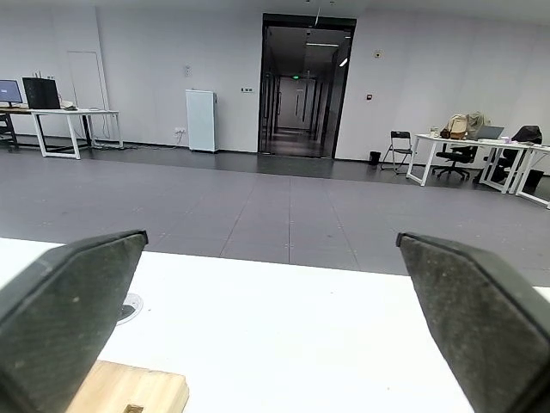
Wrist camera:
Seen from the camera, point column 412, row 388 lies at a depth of two hundred fifty-six millimetres.
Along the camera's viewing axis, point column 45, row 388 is sixty-one millimetres out.
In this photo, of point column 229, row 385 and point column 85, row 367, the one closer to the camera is point column 85, row 367.
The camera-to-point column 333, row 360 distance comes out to two hundred eighty millimetres.
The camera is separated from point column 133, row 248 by ninety-four millimetres.
